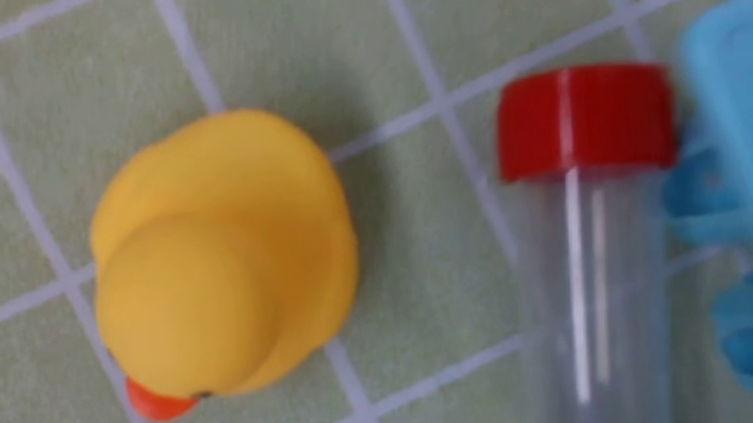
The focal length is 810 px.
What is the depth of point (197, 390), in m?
0.12
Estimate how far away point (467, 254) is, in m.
0.16
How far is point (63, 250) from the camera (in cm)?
15.5
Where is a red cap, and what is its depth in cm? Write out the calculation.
Location: (585, 117)
Opposite edges: (583, 64), (589, 177)
Span in the image = sqrt((589 - 583)**2 + (177 - 64)**2) = 113 px
Real span ~ 1.9 cm
Depth = focal length * real span / span in the image = 810 * 1.9 / 113 = 13.6 cm
